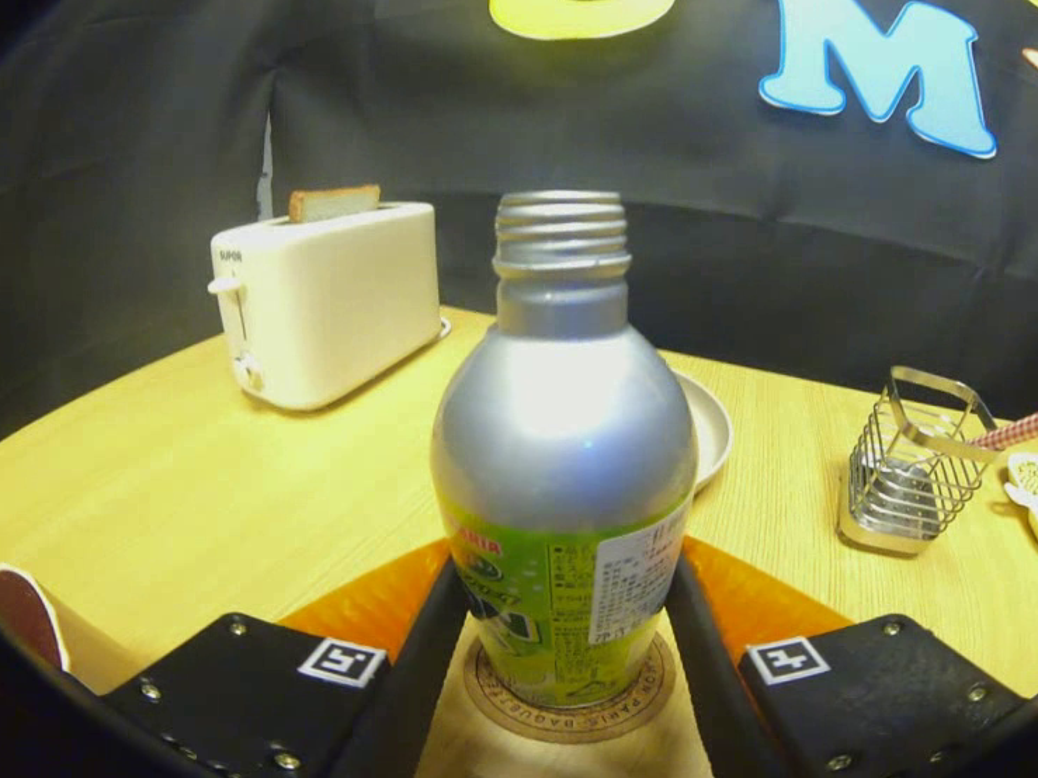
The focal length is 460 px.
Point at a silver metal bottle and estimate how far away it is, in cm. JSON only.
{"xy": [563, 452], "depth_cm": 8.2}
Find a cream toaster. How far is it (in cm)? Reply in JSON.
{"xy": [320, 287], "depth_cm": 33.3}
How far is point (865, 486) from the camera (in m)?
0.230
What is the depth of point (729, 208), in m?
0.505
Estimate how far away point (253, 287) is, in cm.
31.0
